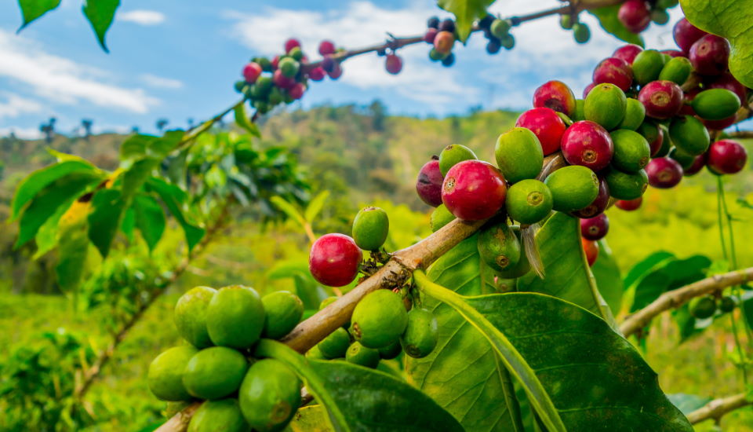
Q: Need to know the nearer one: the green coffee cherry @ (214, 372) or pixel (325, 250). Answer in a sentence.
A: Pretty sure it's the green coffee cherry @ (214, 372).
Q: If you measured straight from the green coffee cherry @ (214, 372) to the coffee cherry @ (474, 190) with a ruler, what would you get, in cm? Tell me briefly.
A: Around 7 centimetres, point to point.
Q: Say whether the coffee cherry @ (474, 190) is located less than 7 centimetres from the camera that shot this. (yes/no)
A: No.
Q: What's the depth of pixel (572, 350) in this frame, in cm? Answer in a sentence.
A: The camera is 15 centimetres from pixel (572, 350).
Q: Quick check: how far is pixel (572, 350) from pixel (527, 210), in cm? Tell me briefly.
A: Estimated: 4 centimetres.
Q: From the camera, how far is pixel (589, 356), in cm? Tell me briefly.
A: Close to 15 centimetres.
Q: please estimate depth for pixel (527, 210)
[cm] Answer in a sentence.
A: I'd say 15 centimetres.
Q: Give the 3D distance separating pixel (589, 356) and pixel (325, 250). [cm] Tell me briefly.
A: About 7 centimetres, straight-line.
